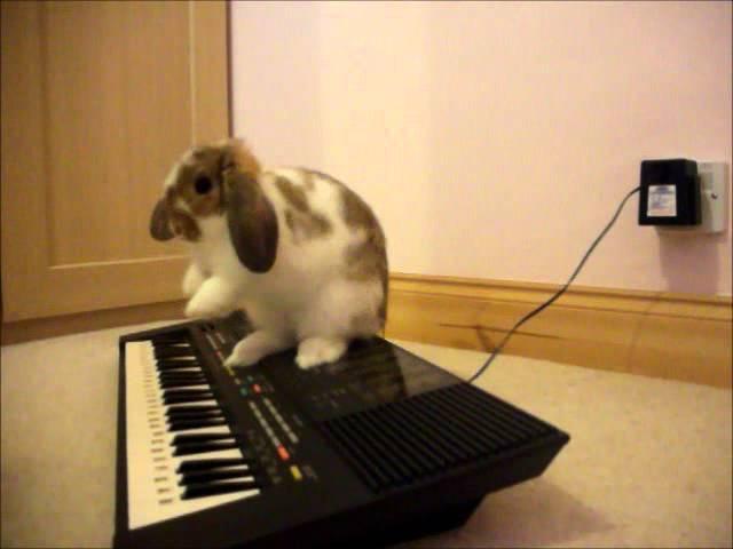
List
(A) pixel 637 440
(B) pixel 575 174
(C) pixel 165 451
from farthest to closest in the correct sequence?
1. (B) pixel 575 174
2. (A) pixel 637 440
3. (C) pixel 165 451

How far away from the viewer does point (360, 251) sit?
0.55 m

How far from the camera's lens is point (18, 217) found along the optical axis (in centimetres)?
63

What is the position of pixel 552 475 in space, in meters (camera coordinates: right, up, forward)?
(0.17, -0.18, 0.51)

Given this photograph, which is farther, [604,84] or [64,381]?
[604,84]

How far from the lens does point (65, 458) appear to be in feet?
1.64

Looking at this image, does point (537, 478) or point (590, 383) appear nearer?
point (537, 478)

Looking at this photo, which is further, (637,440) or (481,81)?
(481,81)

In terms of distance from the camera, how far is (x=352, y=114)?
1.03m

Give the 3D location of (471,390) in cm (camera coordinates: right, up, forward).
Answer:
(9, -10, 47)

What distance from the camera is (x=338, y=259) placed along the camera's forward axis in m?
0.52

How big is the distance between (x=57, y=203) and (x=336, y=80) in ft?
1.91

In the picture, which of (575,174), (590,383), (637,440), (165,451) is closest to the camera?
(165,451)

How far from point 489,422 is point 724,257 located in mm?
601

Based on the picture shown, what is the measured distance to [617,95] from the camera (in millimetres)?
858

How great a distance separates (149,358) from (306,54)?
67 cm

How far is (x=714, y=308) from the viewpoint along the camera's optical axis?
0.79 m

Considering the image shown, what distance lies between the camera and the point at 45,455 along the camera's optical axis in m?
0.51

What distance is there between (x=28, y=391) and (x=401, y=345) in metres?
0.37

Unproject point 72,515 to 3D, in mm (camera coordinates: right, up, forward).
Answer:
(-251, -206, 473)

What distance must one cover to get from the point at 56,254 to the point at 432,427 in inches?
16.8

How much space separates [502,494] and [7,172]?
0.64 meters

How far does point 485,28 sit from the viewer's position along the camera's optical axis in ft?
3.21
